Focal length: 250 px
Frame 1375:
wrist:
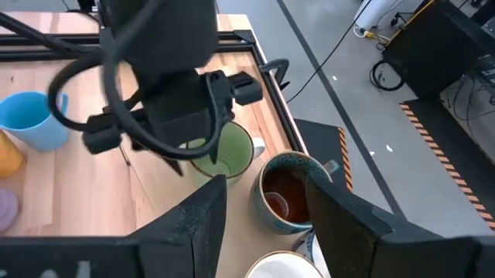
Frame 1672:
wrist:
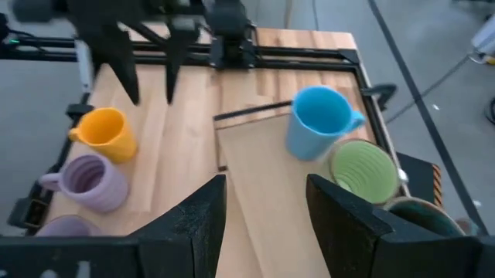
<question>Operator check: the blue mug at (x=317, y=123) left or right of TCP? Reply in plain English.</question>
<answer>Going by the photo, right.</answer>
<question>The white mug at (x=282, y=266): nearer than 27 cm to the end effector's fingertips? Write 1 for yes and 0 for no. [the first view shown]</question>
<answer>1</answer>
